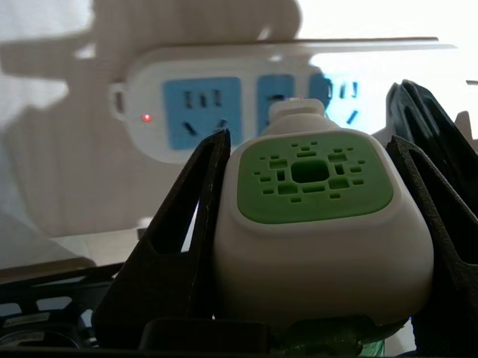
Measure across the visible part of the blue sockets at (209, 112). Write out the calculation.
Physical size ≈ 4.0 cm
Endpoints: (166, 115), (240, 110)
Size in pixels = √((240 − 166)² + (115 − 110)²) = 74 px
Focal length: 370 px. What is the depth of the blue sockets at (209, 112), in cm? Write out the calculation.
Distance = focal length × physical size ÷ size in pixels = 370 × 4.0 ÷ 74 = 20.0 cm
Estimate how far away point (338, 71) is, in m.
0.21
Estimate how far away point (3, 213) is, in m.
1.09
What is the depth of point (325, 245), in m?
0.07
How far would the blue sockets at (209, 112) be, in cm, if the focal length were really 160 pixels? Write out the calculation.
Distance = focal length × physical size ÷ size in pixels = 160 × 4.0 ÷ 74 = 8.6 cm
